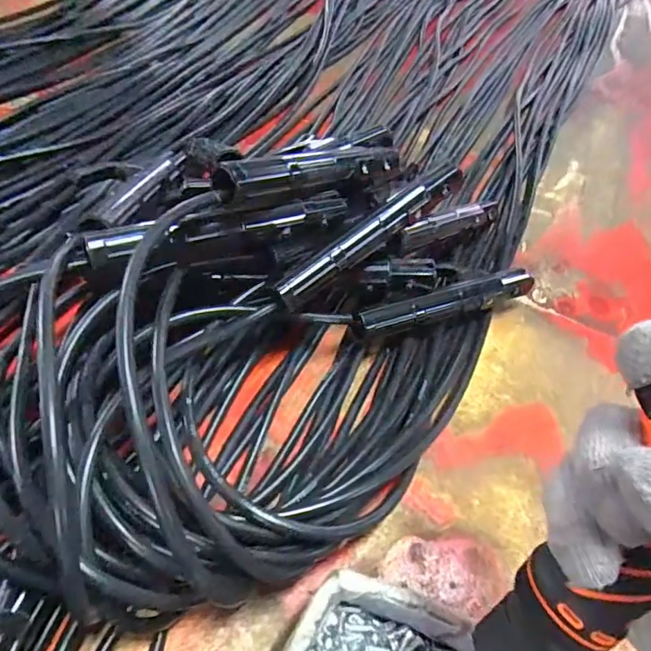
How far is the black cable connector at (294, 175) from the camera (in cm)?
39.9
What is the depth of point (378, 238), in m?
0.41
